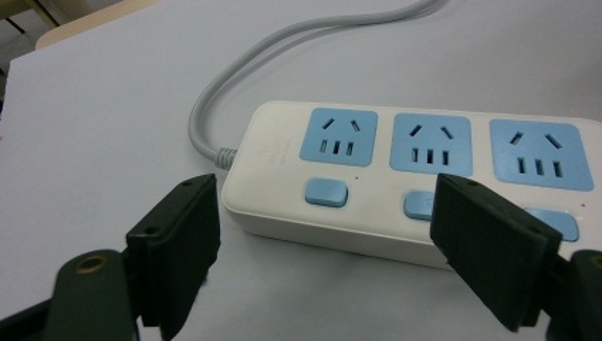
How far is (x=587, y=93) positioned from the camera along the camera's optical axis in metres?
0.176

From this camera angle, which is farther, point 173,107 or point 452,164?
point 173,107

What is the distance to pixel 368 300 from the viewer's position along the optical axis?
136 millimetres

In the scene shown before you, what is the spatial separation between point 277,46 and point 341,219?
0.176 meters

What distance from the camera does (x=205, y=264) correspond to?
8.4 cm

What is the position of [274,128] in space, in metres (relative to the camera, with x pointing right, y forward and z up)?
(-0.014, 0.162, 0.022)

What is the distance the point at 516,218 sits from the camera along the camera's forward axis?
0.227 ft

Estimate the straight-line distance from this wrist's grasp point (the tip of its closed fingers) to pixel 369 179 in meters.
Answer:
0.030

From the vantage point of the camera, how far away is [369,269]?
0.144 metres

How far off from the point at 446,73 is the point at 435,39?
3.8 cm

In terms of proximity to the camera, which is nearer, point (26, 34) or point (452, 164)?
point (452, 164)

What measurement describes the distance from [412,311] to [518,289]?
72 mm

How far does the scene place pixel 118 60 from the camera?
0.926 ft

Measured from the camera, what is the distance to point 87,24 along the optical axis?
1.248 feet

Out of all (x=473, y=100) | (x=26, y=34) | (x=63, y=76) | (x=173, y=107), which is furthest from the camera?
(x=26, y=34)

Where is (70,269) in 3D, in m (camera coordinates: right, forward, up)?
(-0.046, 0.061, -0.020)

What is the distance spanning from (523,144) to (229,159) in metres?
0.141

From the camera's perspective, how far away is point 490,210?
0.073 metres

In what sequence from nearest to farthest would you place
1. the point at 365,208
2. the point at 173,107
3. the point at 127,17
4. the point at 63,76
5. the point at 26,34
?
the point at 365,208
the point at 173,107
the point at 63,76
the point at 127,17
the point at 26,34

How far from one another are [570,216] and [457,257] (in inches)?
2.47

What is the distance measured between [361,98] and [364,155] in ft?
0.240

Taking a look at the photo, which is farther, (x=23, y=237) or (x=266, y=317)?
(x=23, y=237)

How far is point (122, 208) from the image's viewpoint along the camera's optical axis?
19.0 cm

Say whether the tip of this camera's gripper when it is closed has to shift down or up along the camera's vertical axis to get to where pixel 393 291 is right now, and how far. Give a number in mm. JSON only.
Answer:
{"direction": "down", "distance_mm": 46}

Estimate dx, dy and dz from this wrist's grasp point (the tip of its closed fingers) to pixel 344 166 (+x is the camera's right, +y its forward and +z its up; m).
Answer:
(0.010, 0.028, 0.009)

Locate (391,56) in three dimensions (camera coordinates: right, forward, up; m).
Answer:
(0.065, 0.221, 0.083)

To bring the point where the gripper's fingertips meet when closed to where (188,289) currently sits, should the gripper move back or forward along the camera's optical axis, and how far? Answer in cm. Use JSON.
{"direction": "back", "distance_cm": 4.0}
